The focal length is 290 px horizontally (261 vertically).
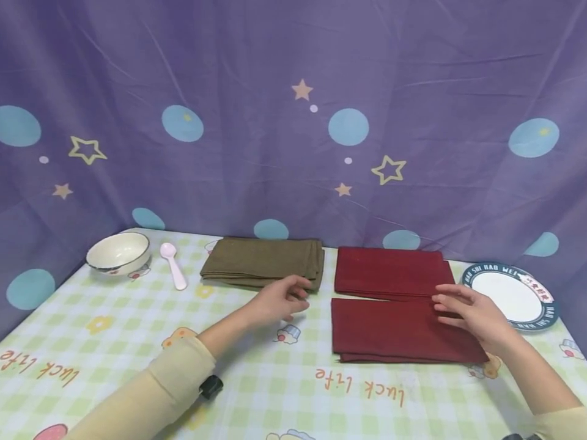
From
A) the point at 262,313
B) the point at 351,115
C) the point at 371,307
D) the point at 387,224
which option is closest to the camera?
the point at 262,313

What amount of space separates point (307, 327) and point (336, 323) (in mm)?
55

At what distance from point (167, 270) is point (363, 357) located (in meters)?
0.446

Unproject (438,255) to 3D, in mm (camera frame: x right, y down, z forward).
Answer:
(329, 90, 635)

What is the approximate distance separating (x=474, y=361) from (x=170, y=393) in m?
0.464

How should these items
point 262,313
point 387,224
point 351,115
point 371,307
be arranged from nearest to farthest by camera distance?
1. point 262,313
2. point 351,115
3. point 371,307
4. point 387,224

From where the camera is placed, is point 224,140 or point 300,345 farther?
point 224,140

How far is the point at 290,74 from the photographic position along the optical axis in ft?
1.558

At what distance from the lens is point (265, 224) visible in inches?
27.59

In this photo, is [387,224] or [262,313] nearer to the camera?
[262,313]

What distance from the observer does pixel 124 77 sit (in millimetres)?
505

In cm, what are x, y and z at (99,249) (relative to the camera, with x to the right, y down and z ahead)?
(-39.4, 6.8, 63.3)

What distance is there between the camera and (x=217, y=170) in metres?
0.616

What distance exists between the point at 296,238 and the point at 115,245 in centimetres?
38.8

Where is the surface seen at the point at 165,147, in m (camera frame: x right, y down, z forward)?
(-0.246, -0.156, 0.589)

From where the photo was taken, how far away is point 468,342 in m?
0.490

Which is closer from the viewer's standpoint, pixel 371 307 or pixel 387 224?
pixel 371 307

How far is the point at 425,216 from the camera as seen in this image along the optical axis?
60.7 cm

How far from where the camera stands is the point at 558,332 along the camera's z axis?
50.0 centimetres

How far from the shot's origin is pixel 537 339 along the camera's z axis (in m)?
0.497

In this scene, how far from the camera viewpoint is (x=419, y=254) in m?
0.642

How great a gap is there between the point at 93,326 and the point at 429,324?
606mm

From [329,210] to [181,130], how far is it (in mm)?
338
